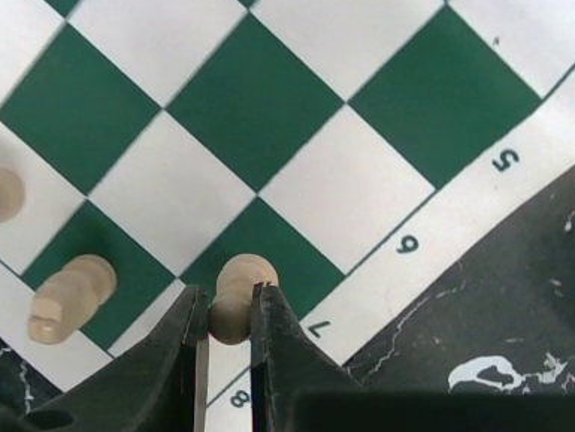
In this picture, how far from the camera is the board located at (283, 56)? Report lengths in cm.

18.0

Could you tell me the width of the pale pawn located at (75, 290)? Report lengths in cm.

1.6

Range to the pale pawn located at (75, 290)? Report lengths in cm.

18.0

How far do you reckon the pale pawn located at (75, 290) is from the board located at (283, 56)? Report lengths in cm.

8.7

